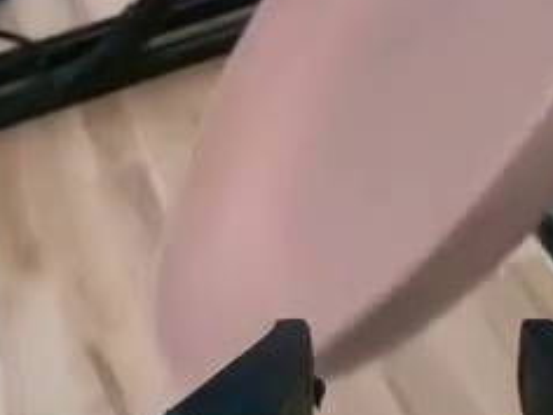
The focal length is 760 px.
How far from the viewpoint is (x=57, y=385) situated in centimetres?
50.7

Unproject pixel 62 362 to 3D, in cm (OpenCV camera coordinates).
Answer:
(-14.0, 10.3, 51.9)

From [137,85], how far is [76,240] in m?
0.172

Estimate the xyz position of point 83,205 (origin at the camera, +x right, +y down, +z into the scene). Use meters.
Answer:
(-0.148, -0.001, 0.610)

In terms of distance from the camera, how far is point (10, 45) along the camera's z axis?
0.727m

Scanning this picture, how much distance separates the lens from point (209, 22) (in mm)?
721

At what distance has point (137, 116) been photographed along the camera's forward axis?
66.8cm

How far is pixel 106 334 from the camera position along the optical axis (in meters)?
0.527

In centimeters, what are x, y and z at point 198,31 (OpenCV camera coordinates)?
(-6.9, -16.0, 71.0)

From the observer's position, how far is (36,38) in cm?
73.9

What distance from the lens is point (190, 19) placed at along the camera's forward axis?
0.724 m

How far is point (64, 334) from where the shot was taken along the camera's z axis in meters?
0.533

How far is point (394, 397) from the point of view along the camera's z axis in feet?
1.519
